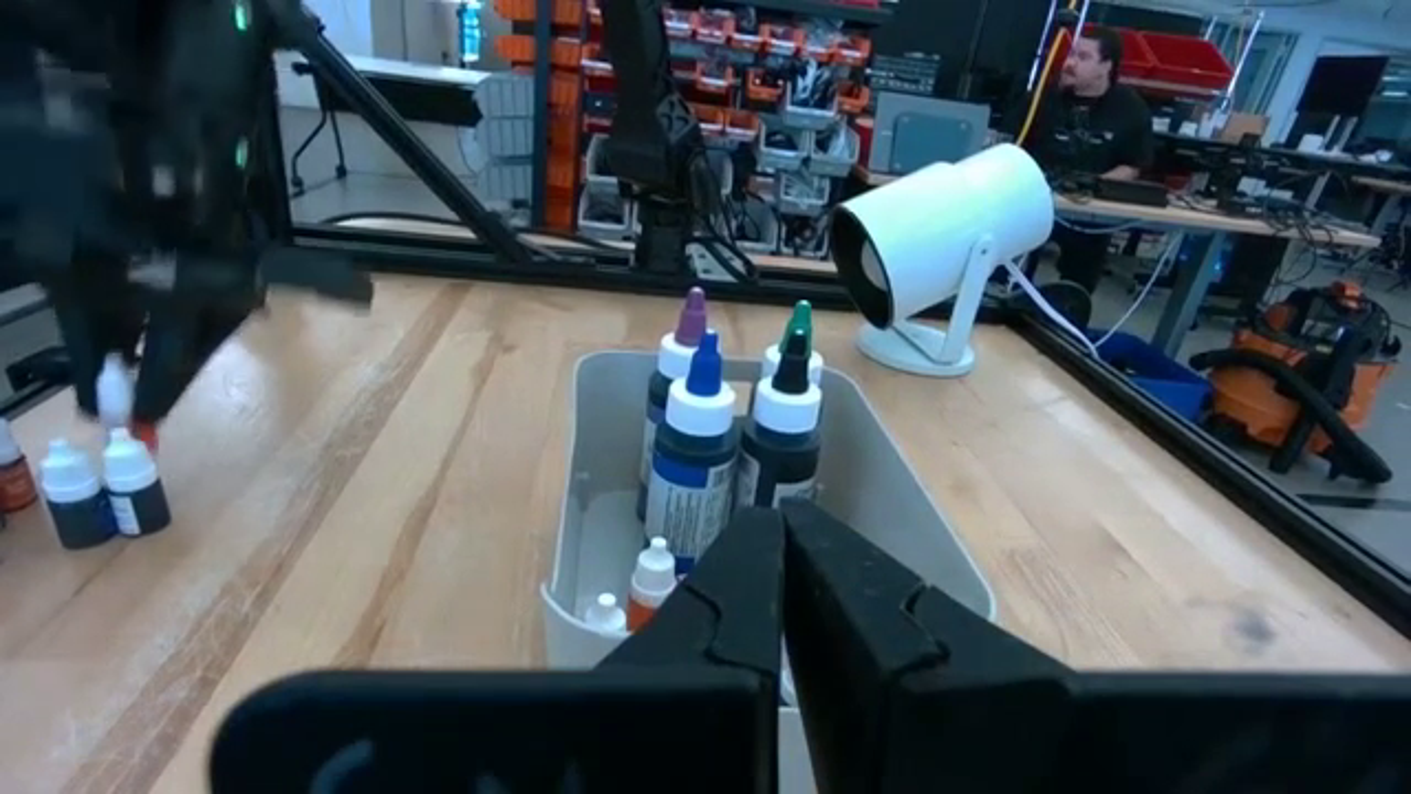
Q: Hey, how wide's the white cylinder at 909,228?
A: 8.6 cm.
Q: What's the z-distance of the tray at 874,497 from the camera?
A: 32.4 cm.
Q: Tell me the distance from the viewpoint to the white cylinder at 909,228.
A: 53.7 cm.
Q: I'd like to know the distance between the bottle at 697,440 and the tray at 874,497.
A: 9.0 cm.
